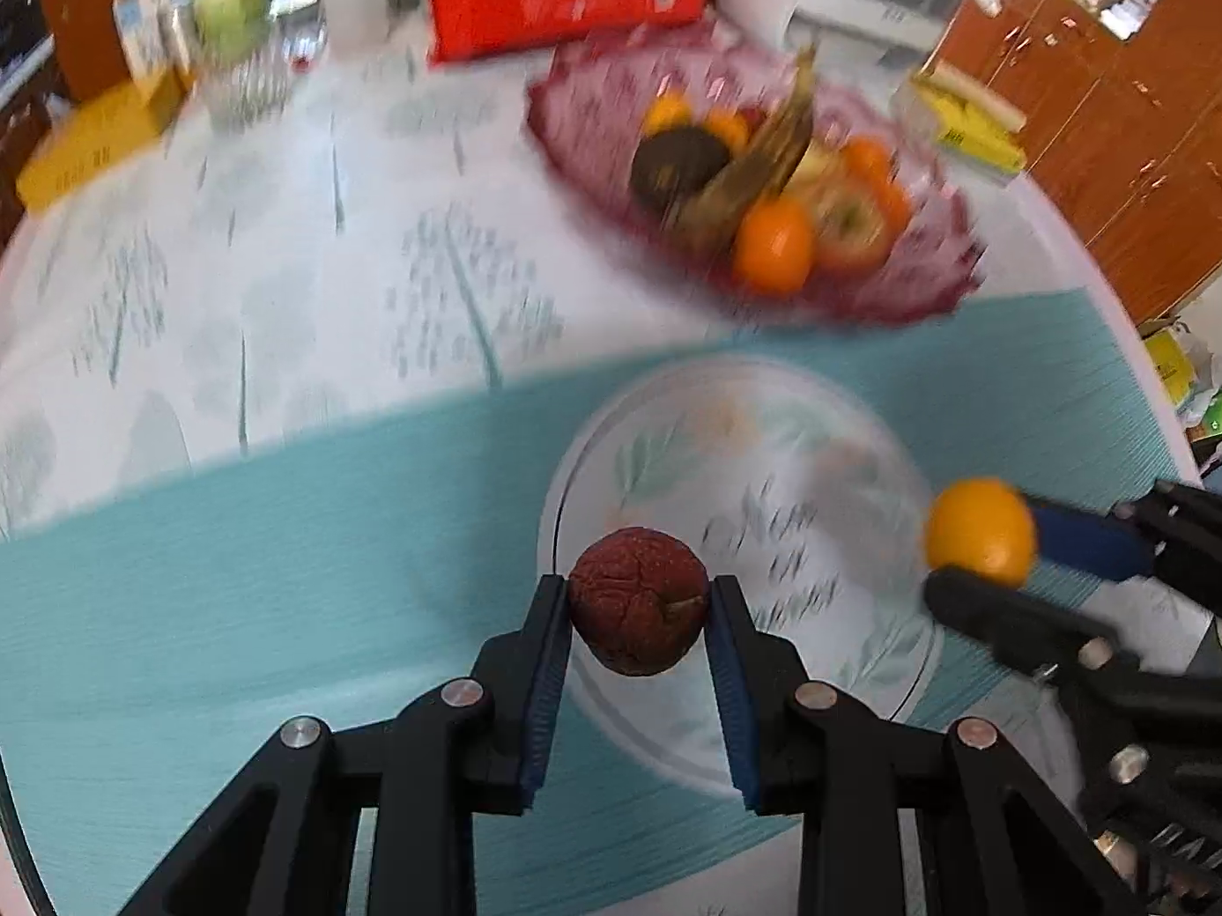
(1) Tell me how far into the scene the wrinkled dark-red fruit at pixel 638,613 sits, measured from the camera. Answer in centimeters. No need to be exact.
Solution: roughly 11 cm
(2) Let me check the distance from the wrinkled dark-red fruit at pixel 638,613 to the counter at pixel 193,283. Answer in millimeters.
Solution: roughly 324 mm
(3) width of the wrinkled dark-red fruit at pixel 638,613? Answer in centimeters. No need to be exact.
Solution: roughly 3 cm
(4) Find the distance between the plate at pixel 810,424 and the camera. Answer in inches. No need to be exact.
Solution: roughly 10 in
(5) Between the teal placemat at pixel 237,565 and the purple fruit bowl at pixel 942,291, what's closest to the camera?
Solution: the teal placemat
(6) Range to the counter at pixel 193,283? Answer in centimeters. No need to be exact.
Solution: roughly 24 cm
